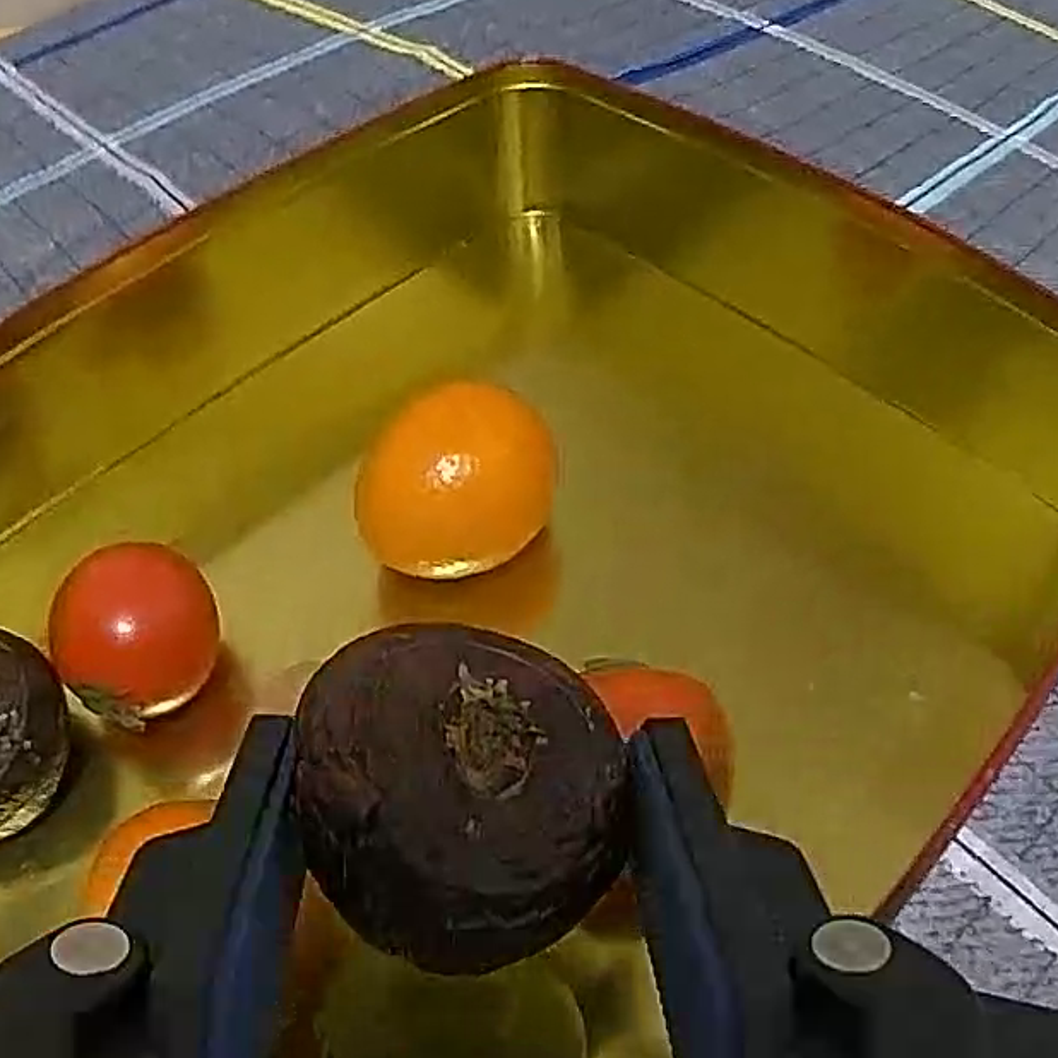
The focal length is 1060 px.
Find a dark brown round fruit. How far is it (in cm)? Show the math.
Position in the image: (456, 784)
Endpoints: (293, 800), (627, 800)
Apparent span = 627 - 293 = 334 px
Actual span ≈ 3.5 cm
Distance = focal length · actual span / apparent span = 1060 · 3.5 / 334 = 11.1 cm
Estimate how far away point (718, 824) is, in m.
0.094
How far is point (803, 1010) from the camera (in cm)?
7.1
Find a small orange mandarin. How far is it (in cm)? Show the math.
Position in the image: (456, 483)
Endpoints: (356, 481), (553, 481)
Apparent span = 553 - 356 = 197 px
Actual span ≈ 3.5 cm
Distance = focal length · actual span / apparent span = 1060 · 3.5 / 197 = 18.8 cm
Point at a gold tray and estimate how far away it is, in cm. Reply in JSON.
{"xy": [856, 483], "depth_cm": 21.0}
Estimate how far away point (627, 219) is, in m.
0.253
